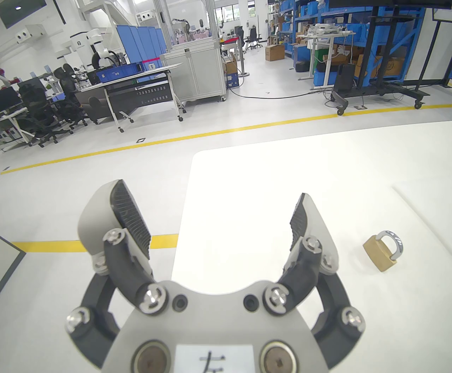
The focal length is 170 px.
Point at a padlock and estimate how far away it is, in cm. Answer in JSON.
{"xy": [379, 253], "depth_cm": 23.2}
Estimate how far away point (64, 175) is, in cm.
209.1
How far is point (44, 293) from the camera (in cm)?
100.5
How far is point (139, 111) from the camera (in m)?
3.426
